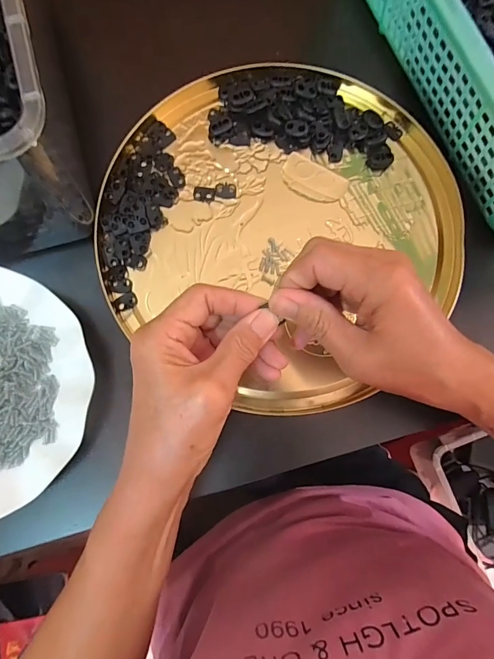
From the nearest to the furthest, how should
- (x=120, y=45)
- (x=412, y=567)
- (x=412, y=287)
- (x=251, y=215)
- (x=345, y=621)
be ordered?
(x=412, y=287) → (x=345, y=621) → (x=412, y=567) → (x=251, y=215) → (x=120, y=45)

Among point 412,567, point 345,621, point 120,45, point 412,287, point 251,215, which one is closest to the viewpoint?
point 412,287

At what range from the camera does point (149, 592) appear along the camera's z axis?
0.240 m

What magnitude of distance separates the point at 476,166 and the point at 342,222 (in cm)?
11.1

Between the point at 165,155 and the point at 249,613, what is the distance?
35.6 cm

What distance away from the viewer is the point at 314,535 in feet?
1.106

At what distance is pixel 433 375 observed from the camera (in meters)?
0.204

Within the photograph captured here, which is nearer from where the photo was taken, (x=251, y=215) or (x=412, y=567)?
(x=412, y=567)

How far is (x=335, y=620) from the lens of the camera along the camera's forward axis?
0.747ft

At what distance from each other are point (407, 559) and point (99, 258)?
328 mm

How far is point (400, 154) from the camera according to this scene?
0.337m

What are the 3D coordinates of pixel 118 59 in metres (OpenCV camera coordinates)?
(-0.124, -0.261, 0.364)

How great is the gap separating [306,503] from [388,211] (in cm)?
28.9

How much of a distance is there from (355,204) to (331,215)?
0.023 m

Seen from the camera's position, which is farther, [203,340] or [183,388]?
[203,340]

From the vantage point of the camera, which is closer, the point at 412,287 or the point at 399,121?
the point at 412,287

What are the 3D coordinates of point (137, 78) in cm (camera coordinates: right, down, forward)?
(-10.9, -25.0, 37.5)

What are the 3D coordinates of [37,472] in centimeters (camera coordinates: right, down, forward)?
(-15.1, 10.3, 27.2)

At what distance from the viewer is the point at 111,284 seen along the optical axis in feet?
1.021

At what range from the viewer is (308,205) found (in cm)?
32.4

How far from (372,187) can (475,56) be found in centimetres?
10.9

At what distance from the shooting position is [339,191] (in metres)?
0.325

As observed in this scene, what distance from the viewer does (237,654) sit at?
215mm
